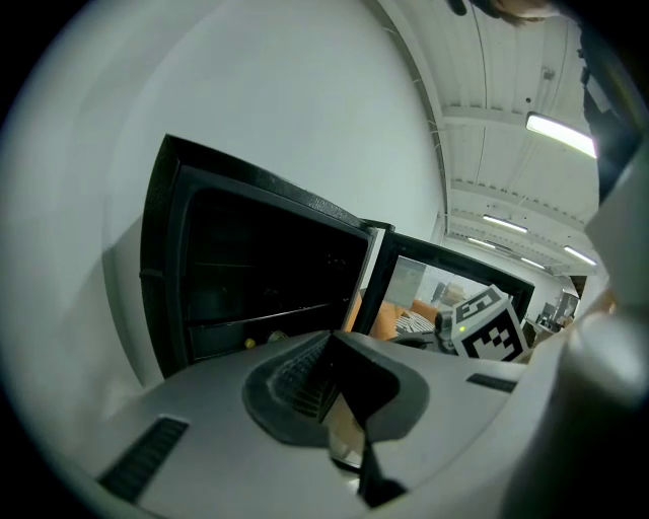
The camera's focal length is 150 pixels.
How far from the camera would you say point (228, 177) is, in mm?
Point (228, 177) sits about 112 millimetres away.

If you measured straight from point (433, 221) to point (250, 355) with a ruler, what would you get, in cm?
That's roughly 378.0 centimetres.

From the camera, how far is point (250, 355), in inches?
The camera is 2.5 inches from point (250, 355).

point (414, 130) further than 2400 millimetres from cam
No.

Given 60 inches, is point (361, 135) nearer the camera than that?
Yes.

